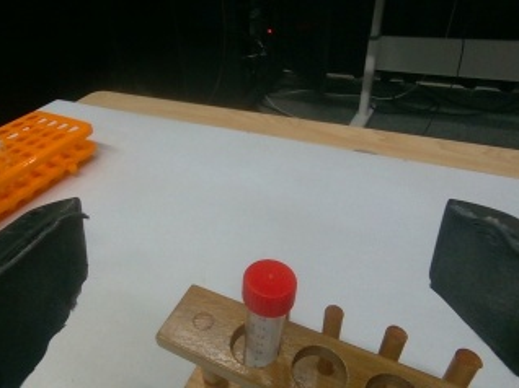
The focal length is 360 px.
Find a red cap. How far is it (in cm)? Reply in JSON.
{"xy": [268, 294], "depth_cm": 12.8}
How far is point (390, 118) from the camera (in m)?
1.690
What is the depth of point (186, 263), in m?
0.317
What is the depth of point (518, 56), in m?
1.332
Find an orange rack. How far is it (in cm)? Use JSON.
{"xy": [48, 147], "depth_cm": 41.3}
